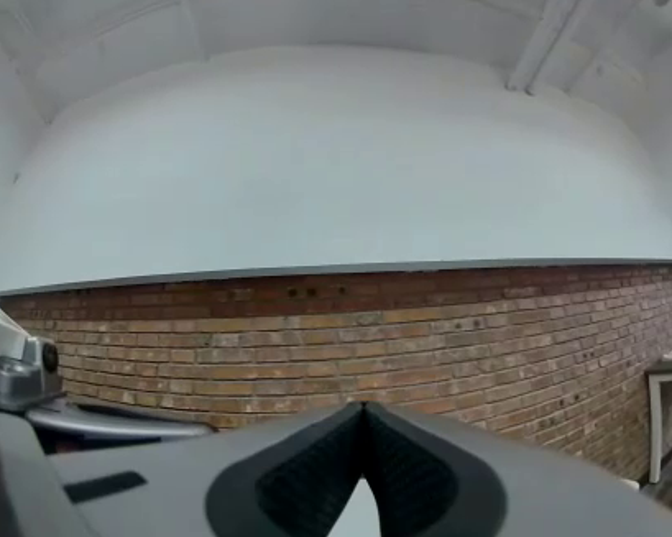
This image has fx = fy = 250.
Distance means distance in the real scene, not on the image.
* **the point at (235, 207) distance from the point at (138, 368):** 31 inches
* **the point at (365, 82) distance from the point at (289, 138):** 25 inches
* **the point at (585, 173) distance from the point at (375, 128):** 54 inches
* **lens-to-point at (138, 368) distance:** 34 inches
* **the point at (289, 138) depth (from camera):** 43 inches
